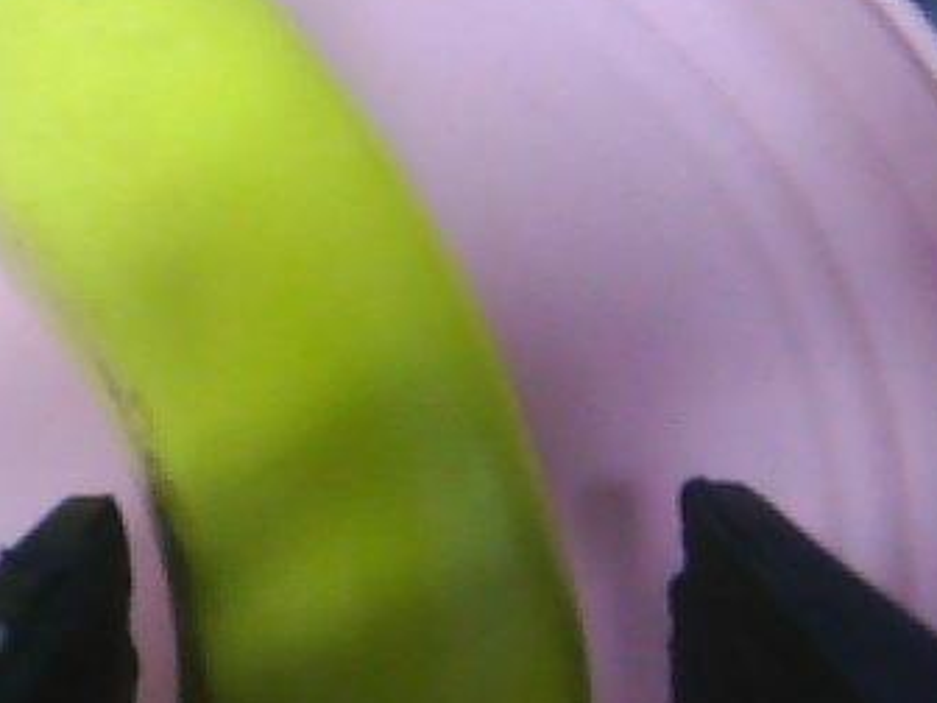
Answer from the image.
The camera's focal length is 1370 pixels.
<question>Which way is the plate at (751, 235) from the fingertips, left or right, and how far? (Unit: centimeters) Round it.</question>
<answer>right: 4</answer>
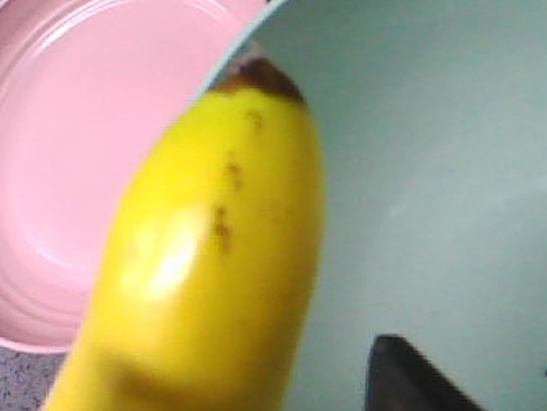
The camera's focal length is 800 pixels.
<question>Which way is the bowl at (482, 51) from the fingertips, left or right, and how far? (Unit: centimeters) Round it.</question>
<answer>right: 10</answer>
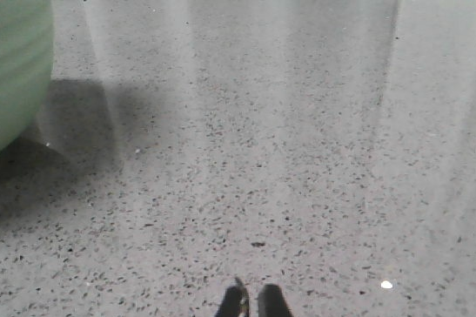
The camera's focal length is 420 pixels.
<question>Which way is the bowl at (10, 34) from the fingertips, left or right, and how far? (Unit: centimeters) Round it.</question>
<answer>left: 10</answer>
